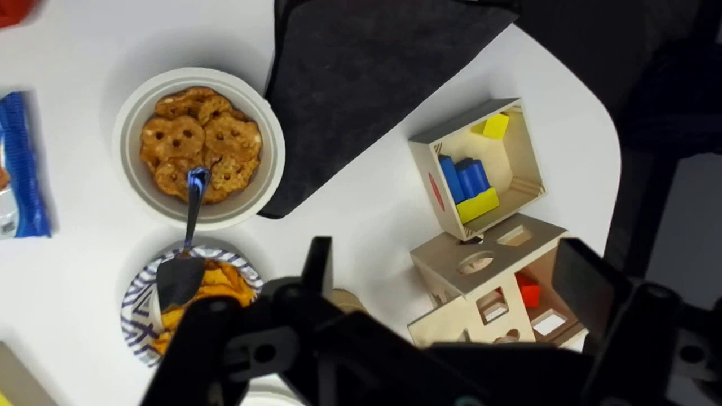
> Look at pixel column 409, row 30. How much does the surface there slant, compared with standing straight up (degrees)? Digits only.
83
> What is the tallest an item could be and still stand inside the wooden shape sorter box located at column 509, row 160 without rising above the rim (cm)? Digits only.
5.8
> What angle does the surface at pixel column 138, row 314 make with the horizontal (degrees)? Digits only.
47
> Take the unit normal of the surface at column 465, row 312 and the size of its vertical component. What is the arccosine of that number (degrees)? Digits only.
2
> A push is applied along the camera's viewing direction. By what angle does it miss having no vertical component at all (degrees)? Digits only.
69
